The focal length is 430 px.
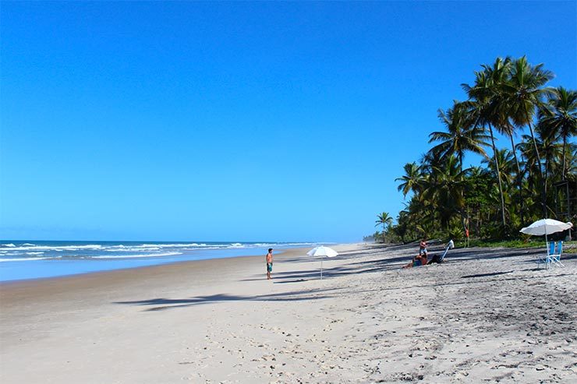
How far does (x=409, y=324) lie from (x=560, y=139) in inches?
1418

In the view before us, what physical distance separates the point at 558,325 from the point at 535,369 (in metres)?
1.92

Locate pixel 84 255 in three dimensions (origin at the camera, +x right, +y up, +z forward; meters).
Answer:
(-22.81, -7.15, 47.75)

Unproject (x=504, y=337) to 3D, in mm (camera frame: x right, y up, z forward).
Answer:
(3007, -2034, 5953)

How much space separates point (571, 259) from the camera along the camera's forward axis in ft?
47.9

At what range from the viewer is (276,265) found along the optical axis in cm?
3020

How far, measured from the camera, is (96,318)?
10.8m

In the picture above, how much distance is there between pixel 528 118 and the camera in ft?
93.5

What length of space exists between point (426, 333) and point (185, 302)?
840cm

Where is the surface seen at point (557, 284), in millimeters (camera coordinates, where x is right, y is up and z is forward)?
(5987, -2062, 9484)

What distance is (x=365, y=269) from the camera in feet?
68.6

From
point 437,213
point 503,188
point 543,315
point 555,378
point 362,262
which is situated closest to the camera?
point 555,378

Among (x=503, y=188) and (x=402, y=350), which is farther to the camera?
(x=503, y=188)

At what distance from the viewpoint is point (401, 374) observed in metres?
5.09

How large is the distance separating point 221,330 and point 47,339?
3612 millimetres

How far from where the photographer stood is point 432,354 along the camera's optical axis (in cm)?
560

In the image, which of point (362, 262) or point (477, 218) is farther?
point (477, 218)

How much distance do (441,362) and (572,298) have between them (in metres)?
4.17

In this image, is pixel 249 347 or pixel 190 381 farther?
pixel 249 347

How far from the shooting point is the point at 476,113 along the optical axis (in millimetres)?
35031

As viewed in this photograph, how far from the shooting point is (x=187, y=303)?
1283 centimetres

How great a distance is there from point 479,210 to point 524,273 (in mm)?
36295

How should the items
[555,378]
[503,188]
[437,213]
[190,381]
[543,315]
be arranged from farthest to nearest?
[437,213]
[503,188]
[543,315]
[190,381]
[555,378]
